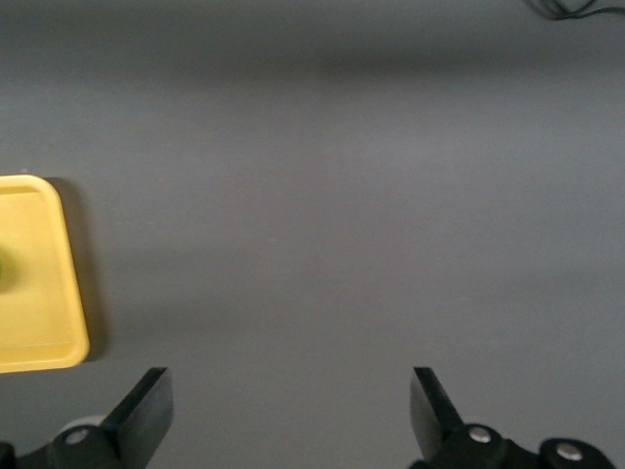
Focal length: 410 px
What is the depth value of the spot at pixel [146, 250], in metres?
0.553 metres.
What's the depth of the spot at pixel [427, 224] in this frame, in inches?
22.3 inches.
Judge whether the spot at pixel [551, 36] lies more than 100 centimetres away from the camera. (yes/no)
No.
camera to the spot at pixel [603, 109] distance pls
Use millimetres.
548 millimetres.
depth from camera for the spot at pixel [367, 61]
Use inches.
20.4 inches.
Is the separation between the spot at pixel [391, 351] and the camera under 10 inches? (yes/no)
No.
